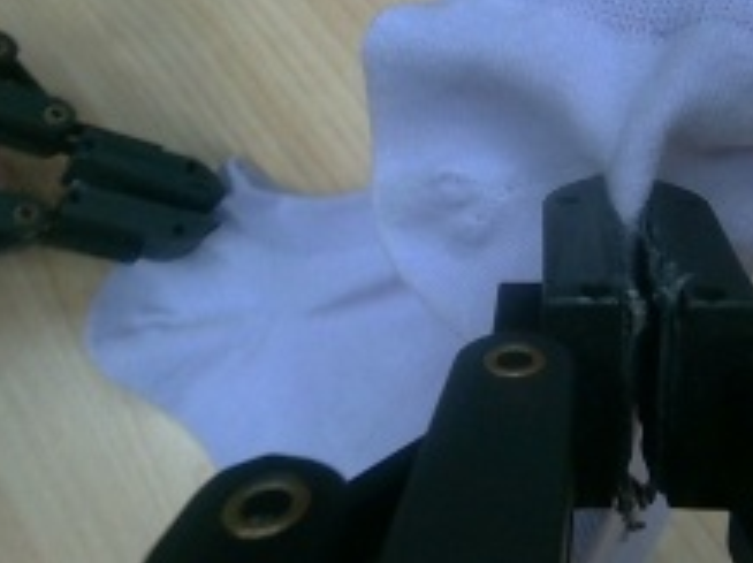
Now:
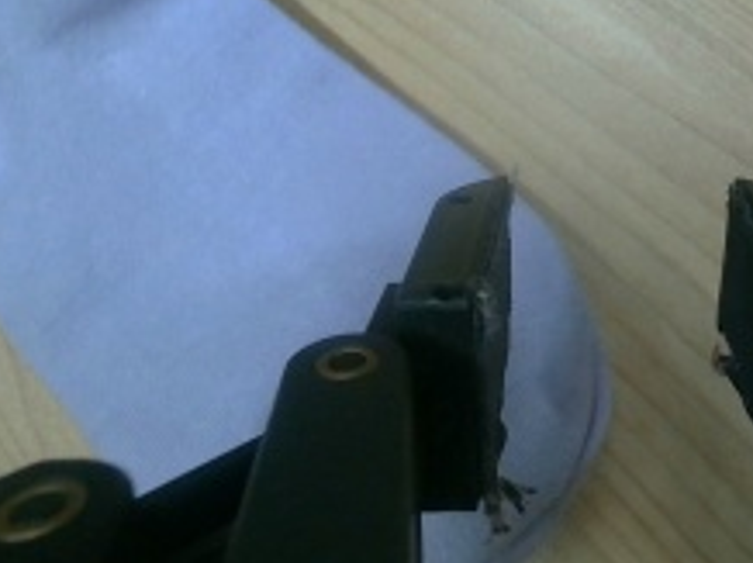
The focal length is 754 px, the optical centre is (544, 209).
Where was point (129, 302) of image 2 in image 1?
hidden
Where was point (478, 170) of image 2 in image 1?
hidden
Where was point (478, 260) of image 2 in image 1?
on the gripper
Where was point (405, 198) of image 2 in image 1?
hidden
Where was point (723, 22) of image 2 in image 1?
hidden
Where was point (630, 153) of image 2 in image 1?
hidden
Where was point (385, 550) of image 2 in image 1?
on the gripper
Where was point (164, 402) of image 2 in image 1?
hidden
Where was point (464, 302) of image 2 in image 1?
on the gripper
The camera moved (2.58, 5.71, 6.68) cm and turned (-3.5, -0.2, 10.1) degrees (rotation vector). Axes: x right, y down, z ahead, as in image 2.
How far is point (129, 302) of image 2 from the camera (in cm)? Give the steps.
In image 1: hidden, so can't triangulate
Depth ≈ 14.0 cm
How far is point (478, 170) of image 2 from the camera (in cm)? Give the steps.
In image 1: hidden, so can't triangulate
Depth ≈ 15.1 cm
